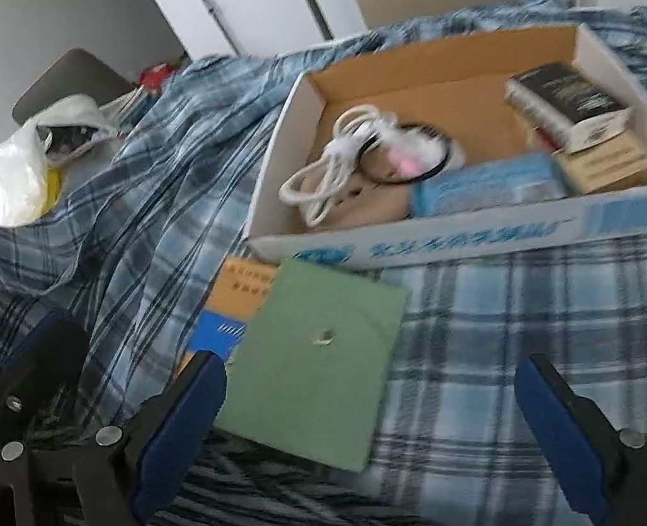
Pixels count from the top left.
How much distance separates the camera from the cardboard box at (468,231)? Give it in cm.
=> Approximately 17.1 cm.
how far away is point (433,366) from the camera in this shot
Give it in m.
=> That's 0.171 m.
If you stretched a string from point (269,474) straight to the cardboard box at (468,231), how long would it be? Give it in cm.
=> Around 14.3 cm, point to point.
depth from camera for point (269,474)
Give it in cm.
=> Close to 15.2 cm.
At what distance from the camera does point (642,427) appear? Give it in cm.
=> 11.1 cm from the camera.
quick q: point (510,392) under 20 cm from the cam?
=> yes
